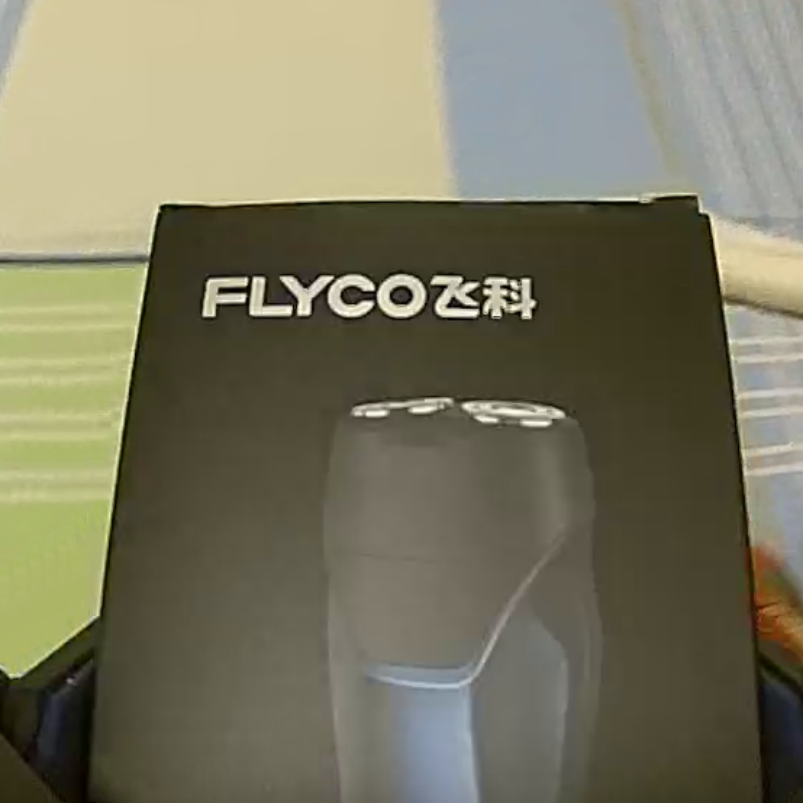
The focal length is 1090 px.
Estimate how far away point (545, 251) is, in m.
0.139
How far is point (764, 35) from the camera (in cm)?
37.6
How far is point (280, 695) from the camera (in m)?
0.114
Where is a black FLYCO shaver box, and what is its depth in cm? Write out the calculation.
Pixel: (423, 647)
Edge pixels: (108, 563), (746, 557)
Apparent span = sqrt((746 - 108)**2 + (563 - 557)**2) = 638 px
Real span ~ 7.4 cm
Distance from the camera = focal length * real span / apparent span = 1090 * 7.4 / 638 = 12.6 cm
